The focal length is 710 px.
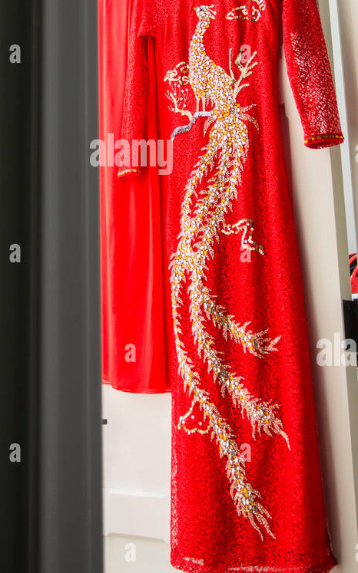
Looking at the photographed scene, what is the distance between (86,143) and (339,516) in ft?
3.36

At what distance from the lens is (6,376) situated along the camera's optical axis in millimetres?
770

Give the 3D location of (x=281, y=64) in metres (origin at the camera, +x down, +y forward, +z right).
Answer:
(-0.50, 1.55, 0.23)

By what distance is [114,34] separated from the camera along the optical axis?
71.8 inches

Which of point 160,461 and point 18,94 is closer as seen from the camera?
point 18,94

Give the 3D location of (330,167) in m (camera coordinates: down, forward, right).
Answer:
(-0.25, 1.49, 0.32)

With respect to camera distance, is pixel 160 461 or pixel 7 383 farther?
pixel 160 461

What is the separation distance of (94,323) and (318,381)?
0.84 metres

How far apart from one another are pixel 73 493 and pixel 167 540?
3.47 ft

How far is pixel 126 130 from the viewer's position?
5.52 ft

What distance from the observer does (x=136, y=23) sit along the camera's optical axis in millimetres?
1687

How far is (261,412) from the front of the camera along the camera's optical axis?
59.8 inches

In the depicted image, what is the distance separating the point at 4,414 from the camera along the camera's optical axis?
0.76 metres

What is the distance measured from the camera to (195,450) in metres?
1.55

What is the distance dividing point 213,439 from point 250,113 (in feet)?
2.30

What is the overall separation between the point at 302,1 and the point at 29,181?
38.3 inches

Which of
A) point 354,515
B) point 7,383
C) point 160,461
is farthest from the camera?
point 160,461

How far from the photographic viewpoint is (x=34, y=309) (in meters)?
0.76

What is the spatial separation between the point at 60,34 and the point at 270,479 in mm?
1051

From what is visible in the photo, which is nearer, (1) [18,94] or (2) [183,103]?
(1) [18,94]

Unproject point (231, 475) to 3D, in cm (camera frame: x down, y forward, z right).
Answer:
(38, 153, 11)

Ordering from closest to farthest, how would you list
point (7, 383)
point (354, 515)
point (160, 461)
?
point (7, 383), point (354, 515), point (160, 461)

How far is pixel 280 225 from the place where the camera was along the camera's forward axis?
1496 mm
